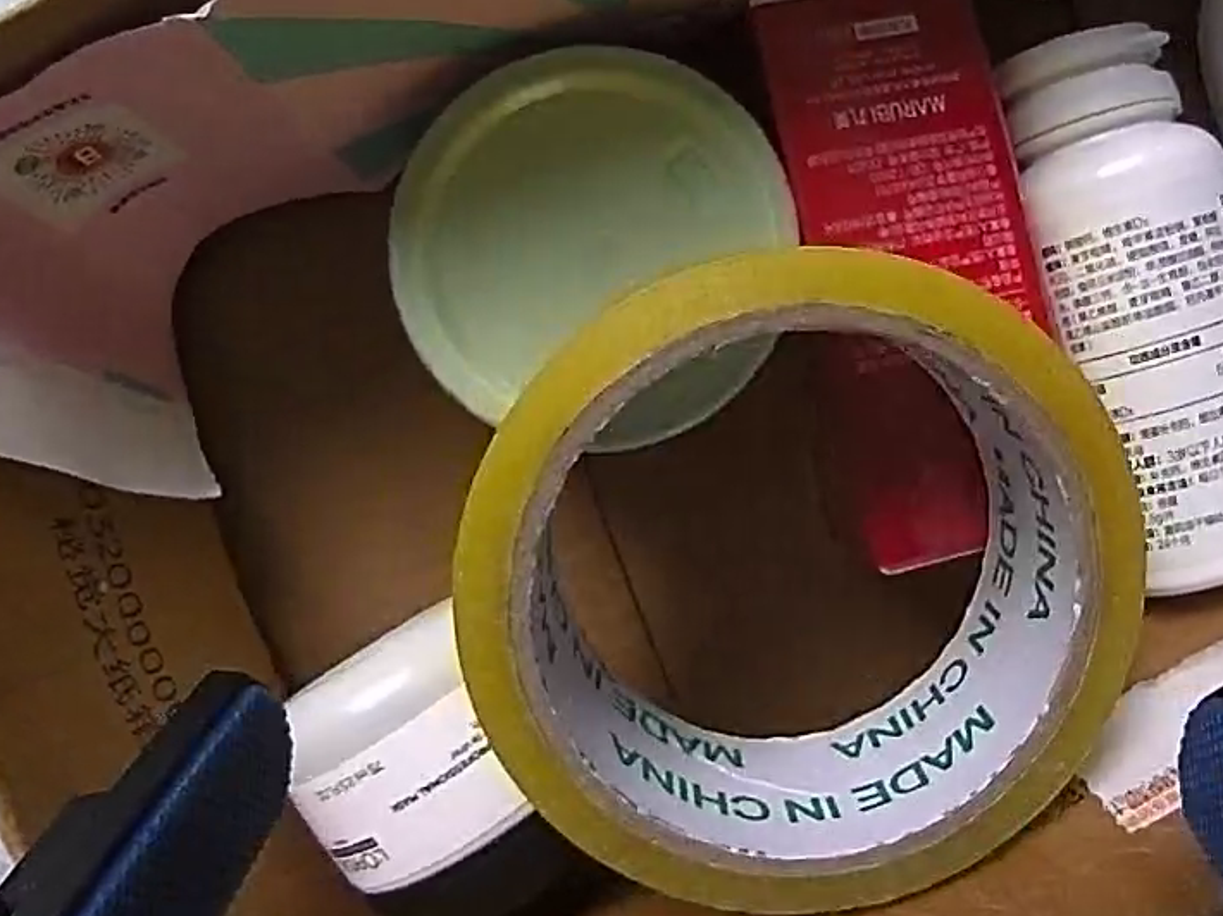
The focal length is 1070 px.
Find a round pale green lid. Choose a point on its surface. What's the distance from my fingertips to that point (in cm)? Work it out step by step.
Where the fingertips would meet: at (736, 664), depth ≈ 13.1 cm
Round pale green lid: at (581, 174), depth ≈ 17.0 cm
Ahead = object depth − fingertip depth = 17.0 − 13.1 = 3.9 cm
Right of the fingertips ≈ -2.5 cm
Down from the fingertips ≈ -7.0 cm
Distance = √(ahead² + right² + down²) = √(3.9² + (-2.5)² + (-7.0)²) = 8.4 cm
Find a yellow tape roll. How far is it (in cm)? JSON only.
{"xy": [858, 811], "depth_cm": 15.3}
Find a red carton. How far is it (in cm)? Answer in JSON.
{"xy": [887, 112], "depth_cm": 17.8}
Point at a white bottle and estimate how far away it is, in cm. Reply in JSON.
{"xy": [1136, 214], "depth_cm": 17.7}
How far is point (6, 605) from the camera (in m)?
0.125
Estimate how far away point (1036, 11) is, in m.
0.212
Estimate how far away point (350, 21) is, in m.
0.141
